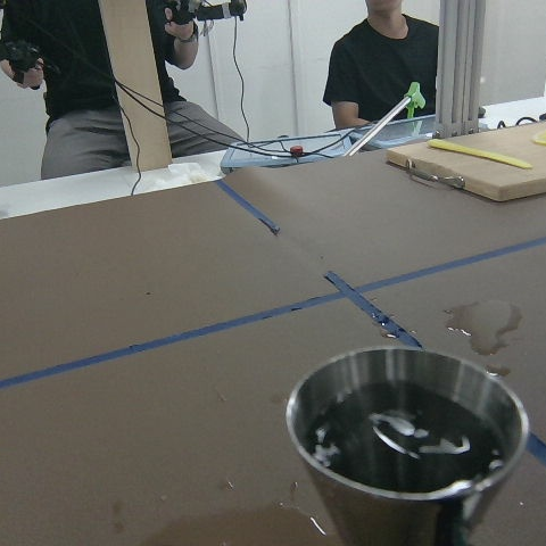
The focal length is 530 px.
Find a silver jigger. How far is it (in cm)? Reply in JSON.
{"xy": [410, 437], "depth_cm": 14.0}
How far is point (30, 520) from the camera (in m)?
0.24
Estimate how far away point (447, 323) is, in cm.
35.7
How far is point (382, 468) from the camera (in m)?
0.14
